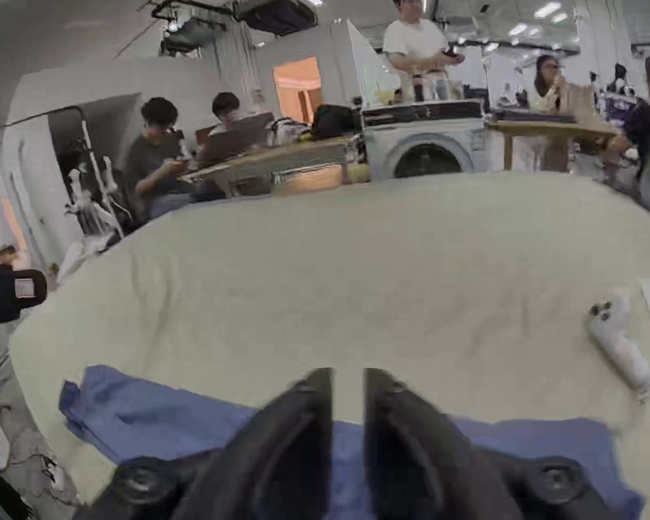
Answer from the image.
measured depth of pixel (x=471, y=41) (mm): 4964
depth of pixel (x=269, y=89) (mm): 5542
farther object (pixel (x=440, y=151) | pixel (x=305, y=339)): pixel (x=440, y=151)
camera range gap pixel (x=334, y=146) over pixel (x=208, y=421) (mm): 905
